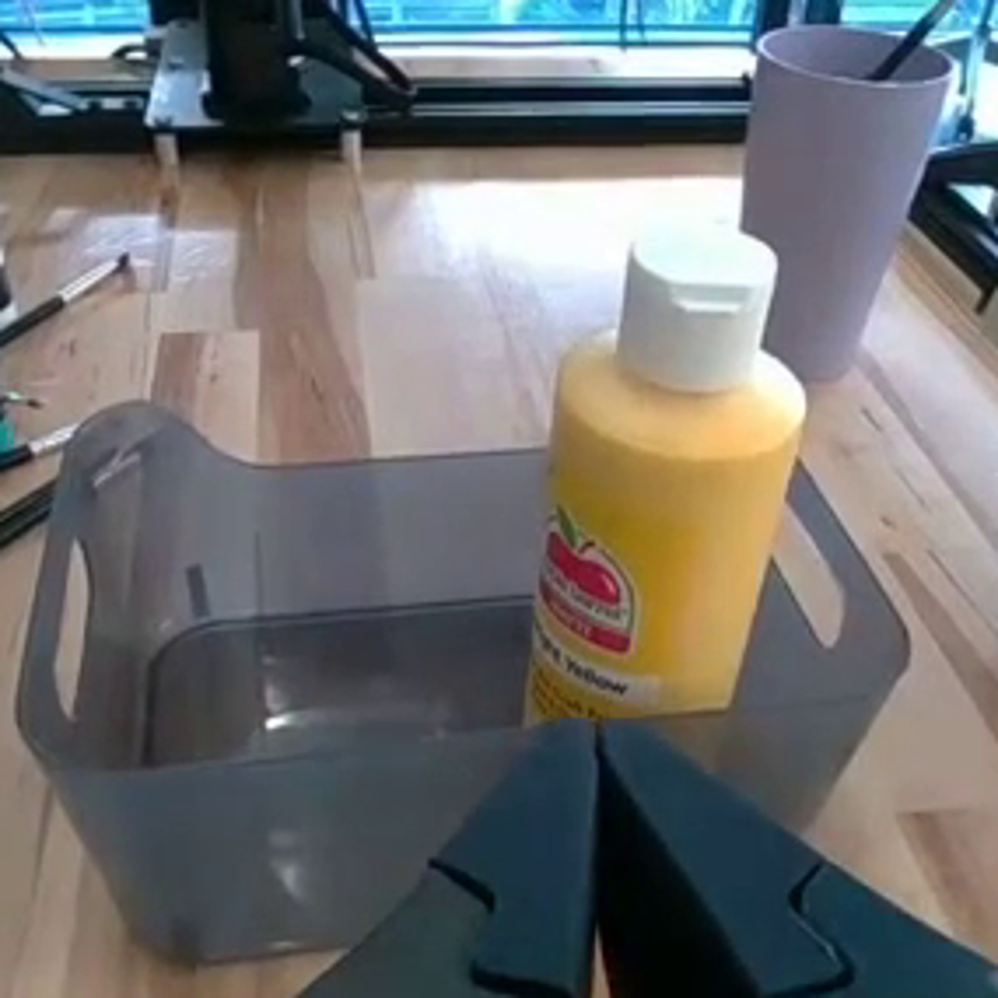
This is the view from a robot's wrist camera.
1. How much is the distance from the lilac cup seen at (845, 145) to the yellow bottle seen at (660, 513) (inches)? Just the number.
11.2
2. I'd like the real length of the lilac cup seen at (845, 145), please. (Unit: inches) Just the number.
5.6
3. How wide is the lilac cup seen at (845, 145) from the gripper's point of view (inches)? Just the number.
2.6
